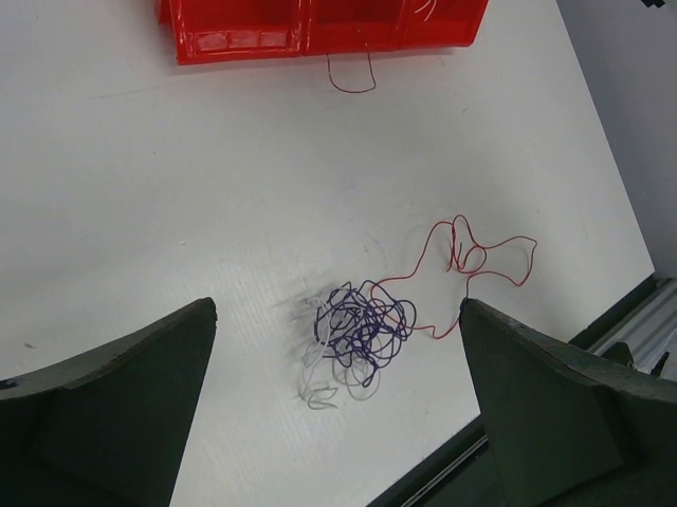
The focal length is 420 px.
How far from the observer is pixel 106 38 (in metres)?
0.36

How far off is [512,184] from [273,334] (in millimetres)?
382

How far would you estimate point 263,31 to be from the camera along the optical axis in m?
0.38

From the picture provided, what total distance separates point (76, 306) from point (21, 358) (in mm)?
50

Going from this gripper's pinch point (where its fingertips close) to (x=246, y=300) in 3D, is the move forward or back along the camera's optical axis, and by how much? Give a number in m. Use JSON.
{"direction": "forward", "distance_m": 0.235}

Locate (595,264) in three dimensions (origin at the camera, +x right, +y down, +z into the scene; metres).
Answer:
(0.381, 0.007, 0.618)

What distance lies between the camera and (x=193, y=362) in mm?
126

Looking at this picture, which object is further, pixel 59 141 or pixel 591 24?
pixel 591 24

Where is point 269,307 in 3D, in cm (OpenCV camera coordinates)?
(-6.8, 4.5, 39.2)

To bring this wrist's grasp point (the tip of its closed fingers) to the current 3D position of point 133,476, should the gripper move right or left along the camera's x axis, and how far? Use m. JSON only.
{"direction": "left", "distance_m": 0.044}

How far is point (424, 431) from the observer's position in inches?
17.76

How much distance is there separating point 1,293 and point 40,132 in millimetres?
129

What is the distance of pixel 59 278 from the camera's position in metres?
0.32

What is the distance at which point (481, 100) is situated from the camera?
0.56 m

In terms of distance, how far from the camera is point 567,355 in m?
0.09

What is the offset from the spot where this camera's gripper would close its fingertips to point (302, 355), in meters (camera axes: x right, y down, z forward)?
(-0.036, 0.075, 0.251)

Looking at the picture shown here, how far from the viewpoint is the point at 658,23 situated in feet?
1.98

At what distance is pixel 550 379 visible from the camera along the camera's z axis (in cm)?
8.5

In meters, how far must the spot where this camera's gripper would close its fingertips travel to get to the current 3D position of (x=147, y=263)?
0.26

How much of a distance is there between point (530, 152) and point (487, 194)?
0.12m

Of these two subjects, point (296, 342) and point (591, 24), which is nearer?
point (296, 342)

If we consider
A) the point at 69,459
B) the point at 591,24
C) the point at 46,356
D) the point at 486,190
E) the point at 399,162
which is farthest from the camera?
the point at 591,24

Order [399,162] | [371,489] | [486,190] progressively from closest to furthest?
[371,489] < [399,162] < [486,190]

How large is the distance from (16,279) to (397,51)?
1.491 ft

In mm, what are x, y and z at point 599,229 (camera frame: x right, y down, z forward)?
(398, -47, 634)

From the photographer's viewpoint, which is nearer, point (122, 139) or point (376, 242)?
point (122, 139)

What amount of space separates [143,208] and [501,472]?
1.114ft
